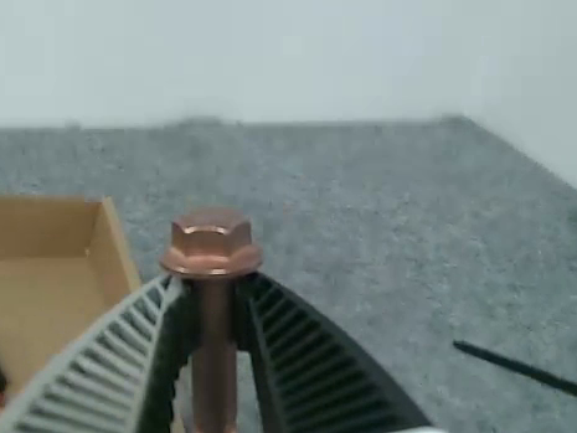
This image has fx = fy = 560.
Input: How much distance separates the camera from the bolt @ (214, 351) (inches)? Spell it out.
Output: Four inches
Input: Find the distance between the spot at pixel (30, 1) and the camera. (Unit: inches) Spell it out.
Output: Sixteen inches
Input: If I'm looking through this camera, how far away is the spot at pixel (71, 15) (inches)? Spell it out.
Output: Seventeen inches
Input: Depth reading at the spot at pixel (196, 279) (inches)? Spell it out.
Output: Four inches
Input: Compute the depth difference, the spot at pixel (514, 220) minus the spot at pixel (545, 294). (Unit: inches) Spell it out.
Output: Three inches
Input: Tell me the distance from the viewpoint to the spot at pixel (271, 210). (Unit: inches) Spell it out.
Output: Eighteen inches
